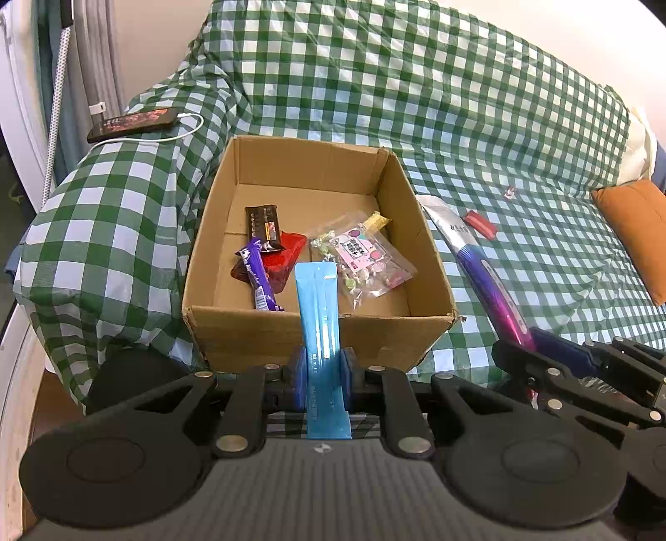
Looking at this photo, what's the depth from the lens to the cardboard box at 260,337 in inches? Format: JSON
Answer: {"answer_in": 11.8}
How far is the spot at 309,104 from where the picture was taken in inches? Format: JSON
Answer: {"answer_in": 27.1}
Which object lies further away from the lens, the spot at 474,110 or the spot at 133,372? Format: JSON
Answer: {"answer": "spot at 474,110"}
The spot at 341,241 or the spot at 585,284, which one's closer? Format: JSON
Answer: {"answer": "spot at 341,241"}
